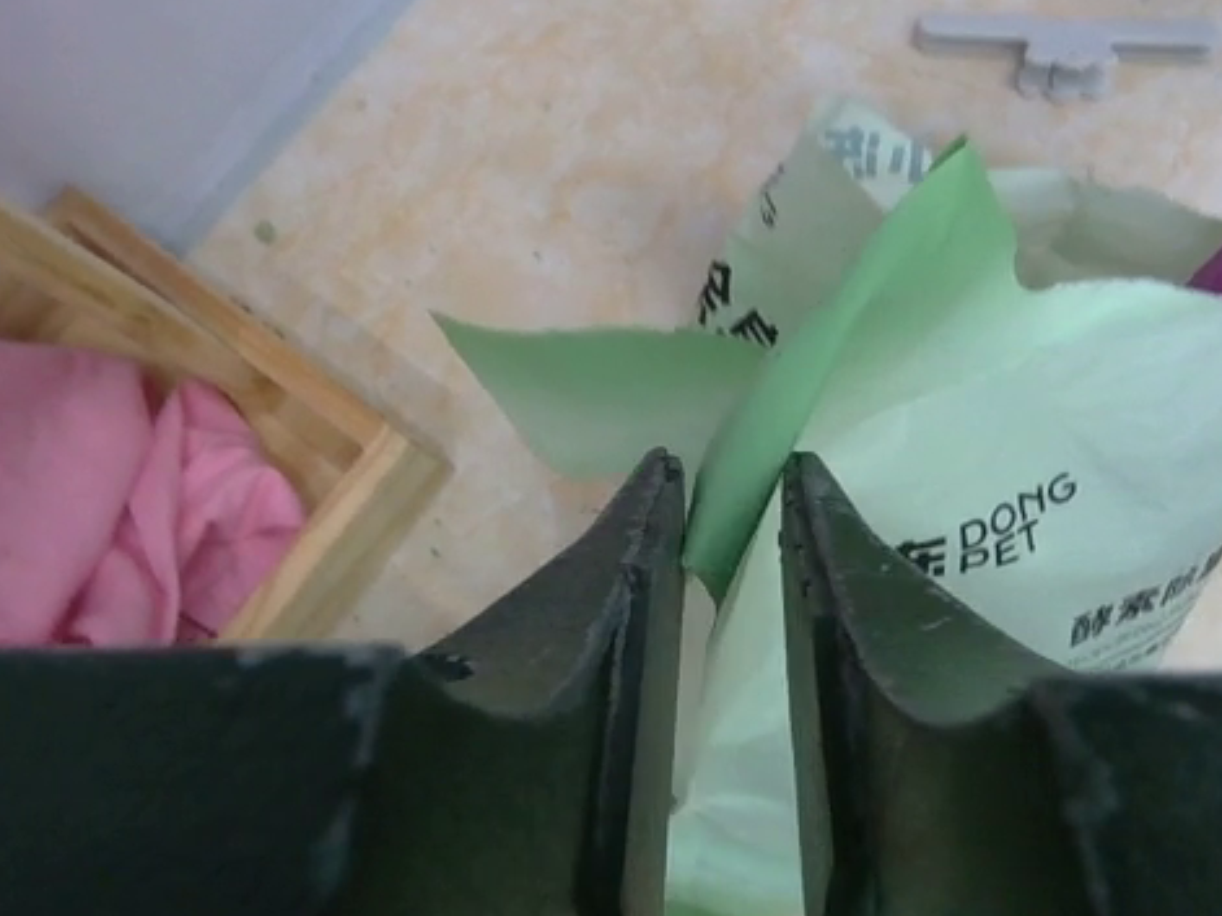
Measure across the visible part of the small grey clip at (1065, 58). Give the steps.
Real size ≈ 4.2 cm
Edges: (1065, 100), (1066, 22)
Apparent size = √((1066 - 1065)² + (100 - 22)²) = 78 px
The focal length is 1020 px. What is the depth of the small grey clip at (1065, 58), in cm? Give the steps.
Distance from the camera = focal length × real size / apparent size = 1020 × 4.2 / 78 = 54.9 cm
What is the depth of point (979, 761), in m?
0.044
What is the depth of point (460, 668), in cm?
7.4
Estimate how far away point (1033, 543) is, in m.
0.205
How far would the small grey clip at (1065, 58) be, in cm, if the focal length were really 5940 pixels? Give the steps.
Distance from the camera = focal length × real size / apparent size = 5940 × 4.2 / 78 = 319.8 cm
